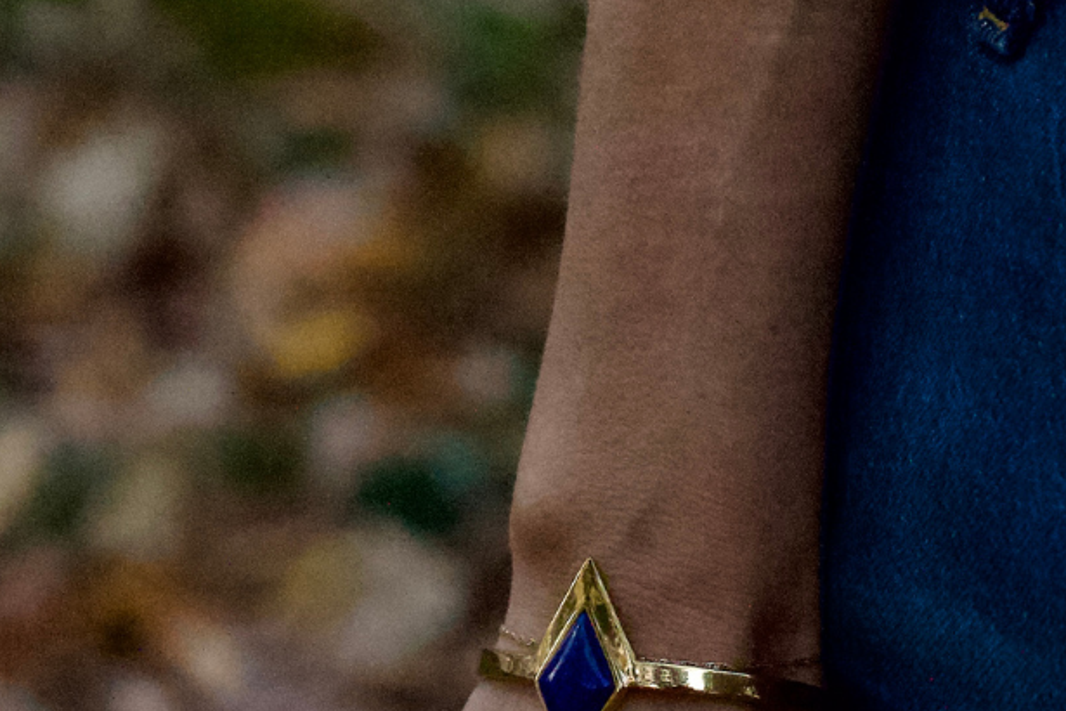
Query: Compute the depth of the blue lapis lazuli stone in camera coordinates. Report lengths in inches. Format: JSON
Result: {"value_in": 24}
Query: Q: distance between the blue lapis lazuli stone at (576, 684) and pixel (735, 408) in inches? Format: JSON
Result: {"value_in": 2}
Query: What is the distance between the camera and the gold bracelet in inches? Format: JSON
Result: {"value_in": 23}
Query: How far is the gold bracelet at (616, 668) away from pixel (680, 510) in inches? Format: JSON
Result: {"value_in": 1}
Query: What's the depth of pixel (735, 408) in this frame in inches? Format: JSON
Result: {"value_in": 23}
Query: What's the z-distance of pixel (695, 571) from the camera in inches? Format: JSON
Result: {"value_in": 23}
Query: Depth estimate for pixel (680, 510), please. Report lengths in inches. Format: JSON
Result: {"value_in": 24}
